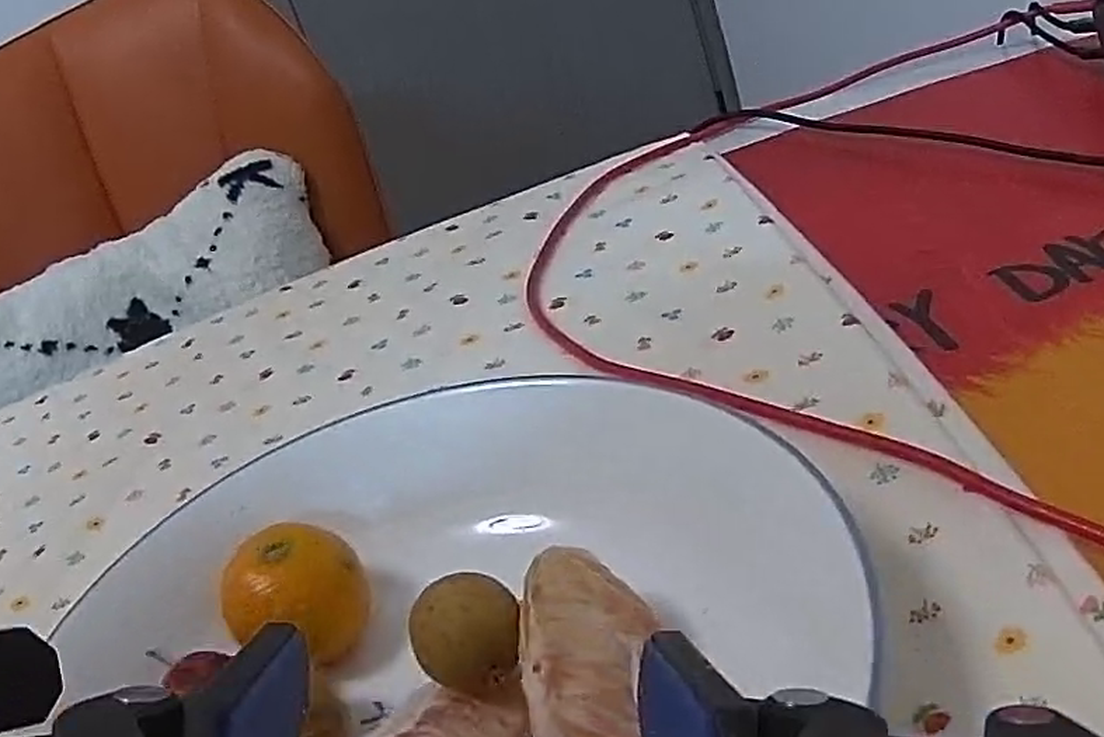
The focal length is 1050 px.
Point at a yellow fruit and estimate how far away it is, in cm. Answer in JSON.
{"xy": [466, 615], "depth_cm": 21.2}
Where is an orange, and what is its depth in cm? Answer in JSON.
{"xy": [302, 577], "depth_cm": 25.3}
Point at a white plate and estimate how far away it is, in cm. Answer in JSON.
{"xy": [685, 494], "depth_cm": 24.4}
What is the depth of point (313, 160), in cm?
84.0
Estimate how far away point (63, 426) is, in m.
0.471
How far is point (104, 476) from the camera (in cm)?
41.5
